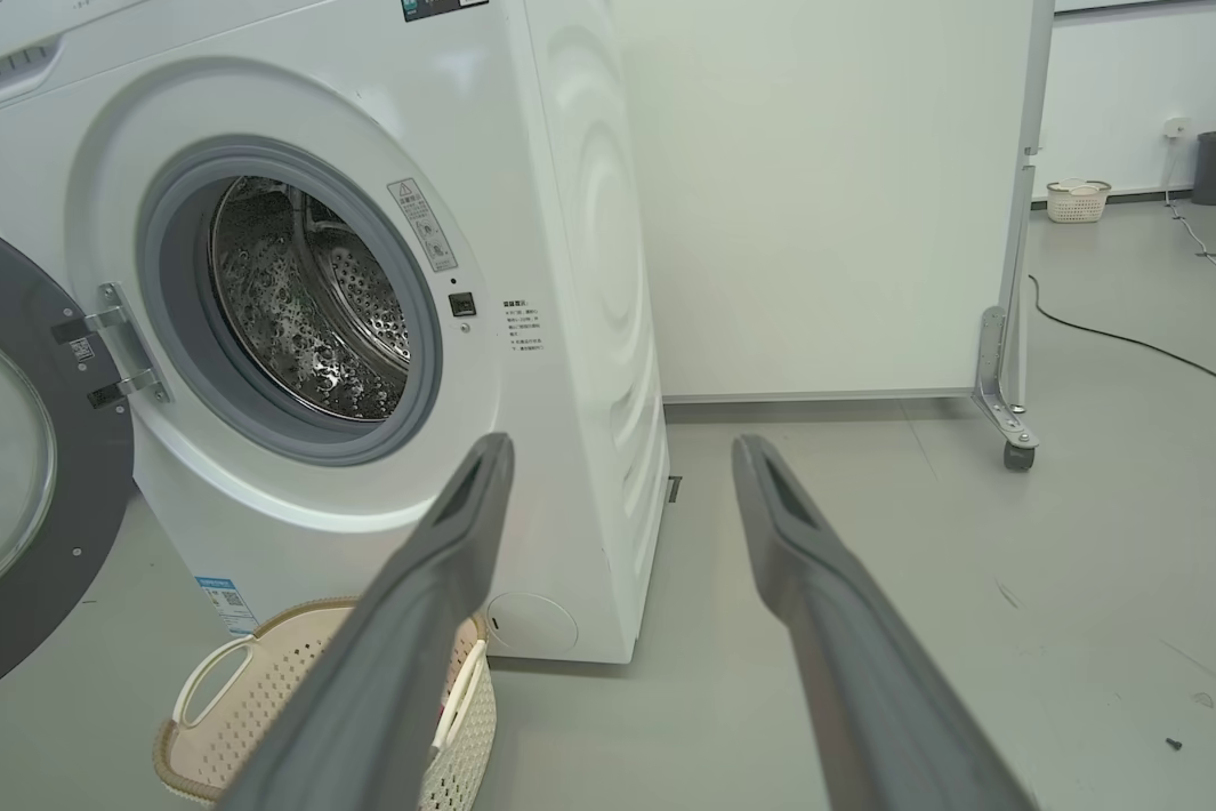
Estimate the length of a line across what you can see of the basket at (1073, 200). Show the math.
Real span: about 23.5 cm
Edge pixels: (1047, 200), (1105, 200)
Apparent span = 1105 - 1047 = 58 px
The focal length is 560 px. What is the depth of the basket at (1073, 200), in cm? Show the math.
Distance = focal length * real span / apparent span = 560 * 23.5 / 58 = 226.9 cm
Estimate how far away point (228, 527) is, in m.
0.731
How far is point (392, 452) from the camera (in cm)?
63.6
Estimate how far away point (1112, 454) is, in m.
0.951
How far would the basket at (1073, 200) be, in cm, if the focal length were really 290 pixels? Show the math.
Distance = focal length * real span / apparent span = 290 * 23.5 / 58 = 117.5 cm
